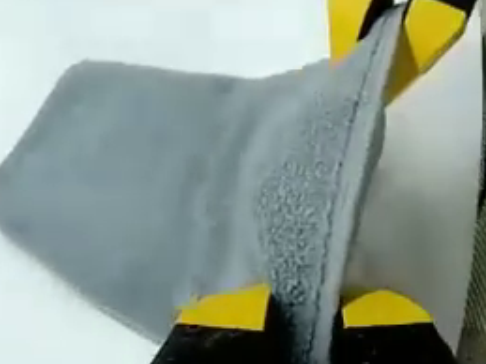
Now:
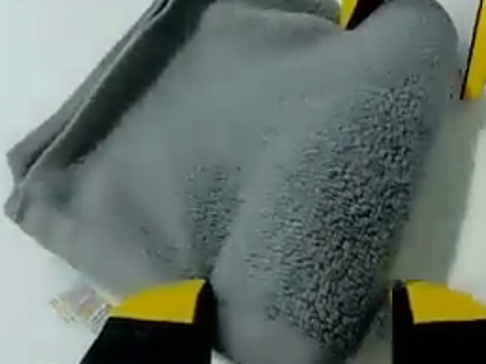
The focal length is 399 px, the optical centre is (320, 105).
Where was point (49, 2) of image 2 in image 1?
out of view
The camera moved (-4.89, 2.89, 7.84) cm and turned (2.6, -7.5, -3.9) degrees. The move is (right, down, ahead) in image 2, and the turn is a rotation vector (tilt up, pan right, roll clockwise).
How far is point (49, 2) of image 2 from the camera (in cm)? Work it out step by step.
In image 1: out of view, so can't triangulate
Depth: about 44.3 cm
